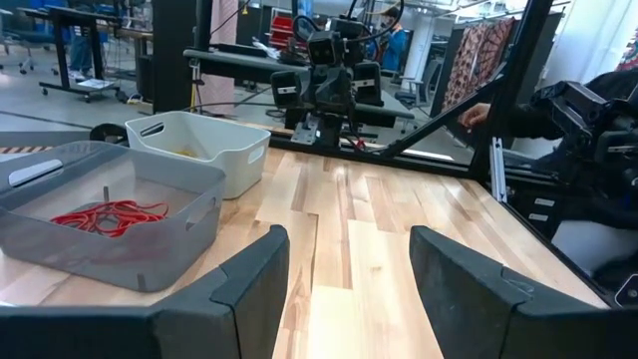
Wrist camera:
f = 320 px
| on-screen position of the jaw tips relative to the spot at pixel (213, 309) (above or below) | above |
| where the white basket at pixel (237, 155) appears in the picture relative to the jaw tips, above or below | above |
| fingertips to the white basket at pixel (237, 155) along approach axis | 34 centimeters |
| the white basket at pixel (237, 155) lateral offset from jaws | 13 centimeters to the left |
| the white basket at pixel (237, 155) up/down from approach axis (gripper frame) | 6 centimeters down |
